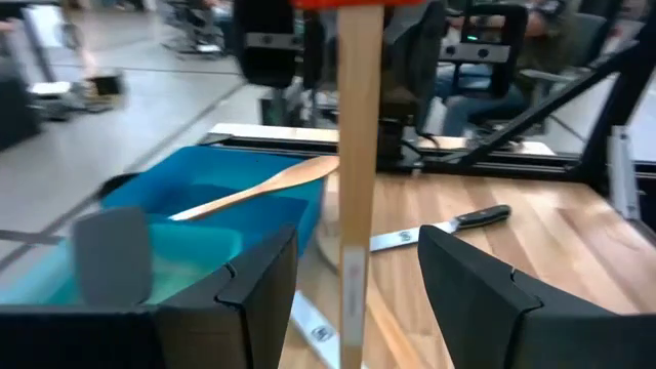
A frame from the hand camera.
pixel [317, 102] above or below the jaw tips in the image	above
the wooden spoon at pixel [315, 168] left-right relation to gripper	left
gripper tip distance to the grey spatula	337mm
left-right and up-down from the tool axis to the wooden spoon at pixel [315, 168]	left by 35mm, down by 91mm
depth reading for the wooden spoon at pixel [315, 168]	508mm
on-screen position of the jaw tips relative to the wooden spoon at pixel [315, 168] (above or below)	below
